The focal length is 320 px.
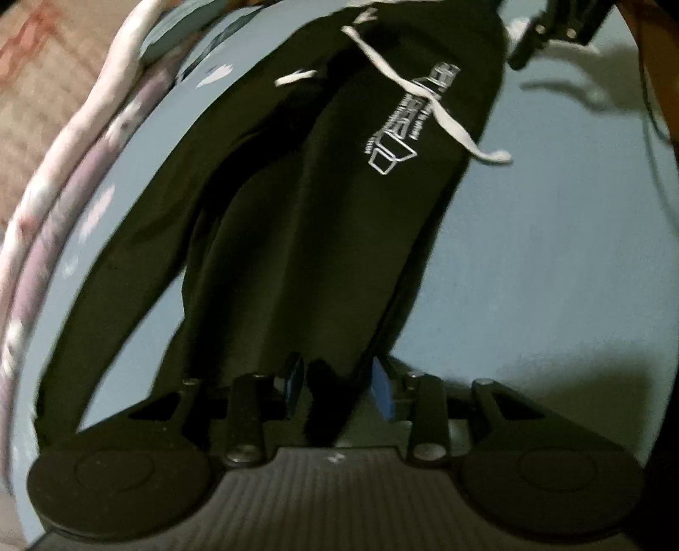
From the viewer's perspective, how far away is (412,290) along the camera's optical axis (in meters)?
0.164

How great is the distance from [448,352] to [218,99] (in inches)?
17.99

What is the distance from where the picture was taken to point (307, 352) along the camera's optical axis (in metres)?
0.160

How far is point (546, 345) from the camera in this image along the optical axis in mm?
122

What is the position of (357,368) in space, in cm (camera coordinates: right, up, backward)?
(1.0, -3.9, -14.9)

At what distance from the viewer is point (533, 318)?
0.426 ft

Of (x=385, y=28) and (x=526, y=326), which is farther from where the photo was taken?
(x=385, y=28)

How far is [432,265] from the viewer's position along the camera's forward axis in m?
0.165

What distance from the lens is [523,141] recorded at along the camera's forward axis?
16.9 cm

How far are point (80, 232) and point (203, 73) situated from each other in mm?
496

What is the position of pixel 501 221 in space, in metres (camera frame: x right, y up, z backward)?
(0.091, 0.036, -0.156)

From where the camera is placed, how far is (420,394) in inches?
3.47

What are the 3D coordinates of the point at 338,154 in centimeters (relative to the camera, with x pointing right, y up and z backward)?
(0.1, 8.6, -19.6)

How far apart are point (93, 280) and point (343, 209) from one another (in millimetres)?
419

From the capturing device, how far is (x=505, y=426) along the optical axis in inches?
2.49

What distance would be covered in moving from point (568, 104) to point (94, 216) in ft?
2.656

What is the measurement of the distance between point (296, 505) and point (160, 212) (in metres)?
0.374

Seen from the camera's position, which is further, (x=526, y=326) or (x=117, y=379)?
(x=117, y=379)

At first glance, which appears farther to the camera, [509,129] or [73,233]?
[73,233]

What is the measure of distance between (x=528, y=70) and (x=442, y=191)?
0.170 meters

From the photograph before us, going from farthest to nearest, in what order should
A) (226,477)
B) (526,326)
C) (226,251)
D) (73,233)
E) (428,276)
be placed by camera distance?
(73,233) > (226,251) > (428,276) > (526,326) > (226,477)

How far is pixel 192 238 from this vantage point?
0.269 metres

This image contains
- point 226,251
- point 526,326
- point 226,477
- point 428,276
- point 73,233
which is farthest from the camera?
point 73,233
